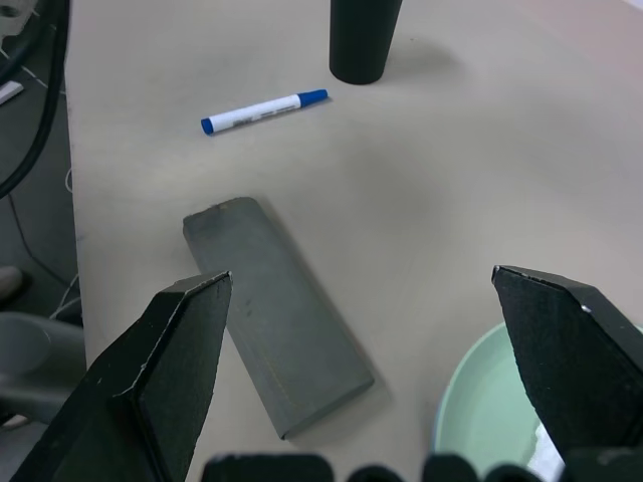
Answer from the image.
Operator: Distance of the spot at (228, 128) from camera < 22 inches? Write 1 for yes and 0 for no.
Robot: 1
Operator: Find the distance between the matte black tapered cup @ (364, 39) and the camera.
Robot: Roughly 14.3 inches
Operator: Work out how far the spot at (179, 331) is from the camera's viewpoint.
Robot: Roughly 2.8 inches
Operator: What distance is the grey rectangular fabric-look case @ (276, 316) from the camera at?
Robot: Roughly 9.5 inches
